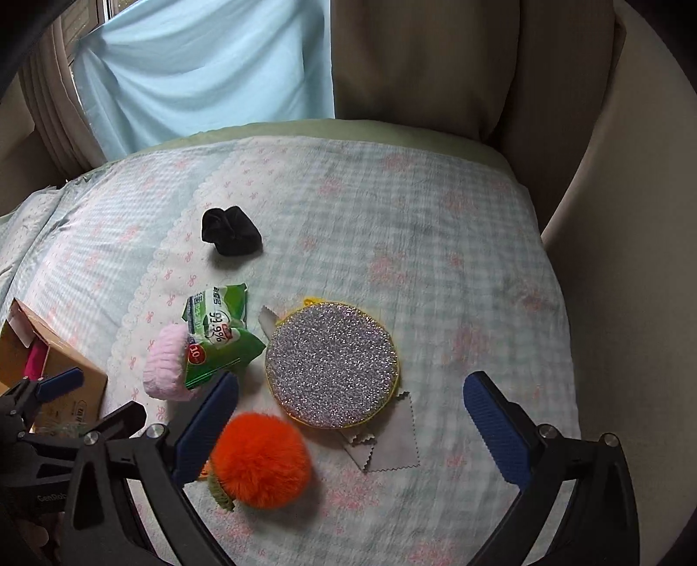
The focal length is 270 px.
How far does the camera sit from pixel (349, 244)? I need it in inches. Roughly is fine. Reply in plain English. The depth of pixel (349, 244) is 12 inches.
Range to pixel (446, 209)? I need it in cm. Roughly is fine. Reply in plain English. Looking through the camera, pixel (446, 209) is about 32 centimeters away.
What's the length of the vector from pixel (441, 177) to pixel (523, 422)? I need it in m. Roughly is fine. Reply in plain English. The Euclidean distance from pixel (441, 177) to pixel (523, 422) measures 0.37 meters.
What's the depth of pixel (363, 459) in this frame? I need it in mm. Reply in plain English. The camera is separated from pixel (363, 459) by 184 millimeters.
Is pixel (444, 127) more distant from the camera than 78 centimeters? no
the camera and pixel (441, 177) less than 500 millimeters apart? yes
